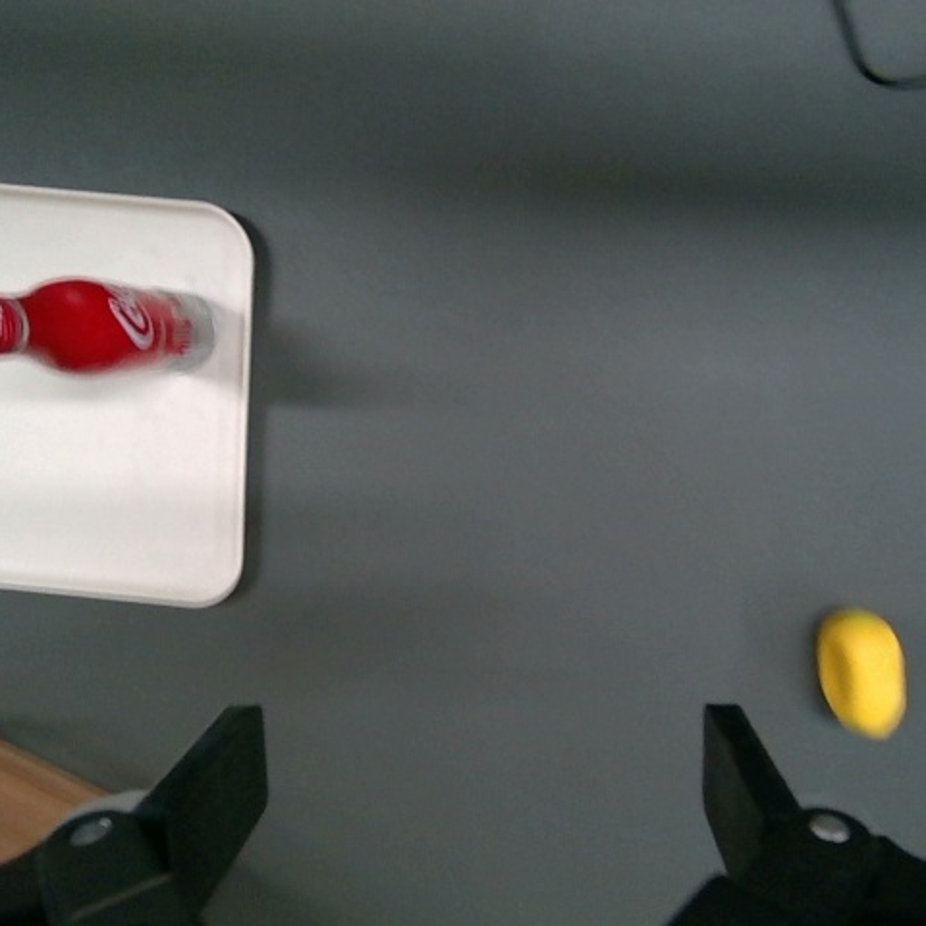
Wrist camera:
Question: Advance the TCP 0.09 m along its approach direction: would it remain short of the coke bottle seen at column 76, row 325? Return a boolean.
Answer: True

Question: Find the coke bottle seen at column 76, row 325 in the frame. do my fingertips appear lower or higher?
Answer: Lower

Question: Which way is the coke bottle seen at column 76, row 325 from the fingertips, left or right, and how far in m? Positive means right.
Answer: -0.208

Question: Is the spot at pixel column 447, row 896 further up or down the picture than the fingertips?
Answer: Down

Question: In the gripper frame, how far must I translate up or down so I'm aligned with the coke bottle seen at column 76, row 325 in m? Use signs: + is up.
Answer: 0.094

